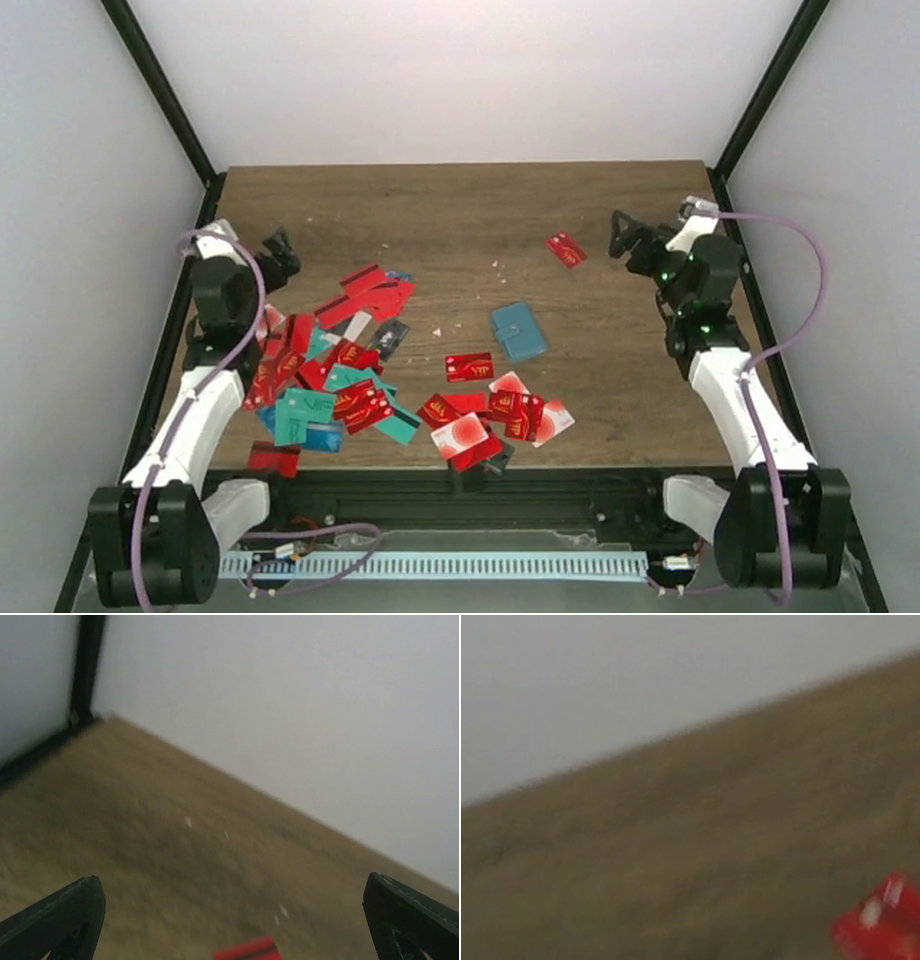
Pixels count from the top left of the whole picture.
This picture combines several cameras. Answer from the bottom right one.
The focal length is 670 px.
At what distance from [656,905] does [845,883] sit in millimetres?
146

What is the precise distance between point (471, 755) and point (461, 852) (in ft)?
0.321

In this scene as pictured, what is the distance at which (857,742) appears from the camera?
491 millimetres

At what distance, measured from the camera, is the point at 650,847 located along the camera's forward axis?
1.790 feet

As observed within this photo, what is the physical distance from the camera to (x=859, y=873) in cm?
41.8

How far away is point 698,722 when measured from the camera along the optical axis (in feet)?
2.028

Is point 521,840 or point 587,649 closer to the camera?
point 587,649

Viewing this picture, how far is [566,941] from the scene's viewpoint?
52.9cm

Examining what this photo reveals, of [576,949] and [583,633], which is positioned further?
[583,633]

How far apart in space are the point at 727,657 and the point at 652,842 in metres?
0.164

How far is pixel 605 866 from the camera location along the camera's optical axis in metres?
0.561

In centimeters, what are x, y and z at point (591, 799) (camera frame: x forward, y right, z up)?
(63.7, -9.0, -0.9)

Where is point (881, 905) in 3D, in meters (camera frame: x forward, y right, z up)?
(0.395, 0.112, -0.069)

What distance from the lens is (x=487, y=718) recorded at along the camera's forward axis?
0.658 m

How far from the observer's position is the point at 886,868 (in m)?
0.409

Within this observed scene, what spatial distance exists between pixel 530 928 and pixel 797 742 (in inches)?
10.23

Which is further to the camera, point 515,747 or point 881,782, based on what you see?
point 515,747
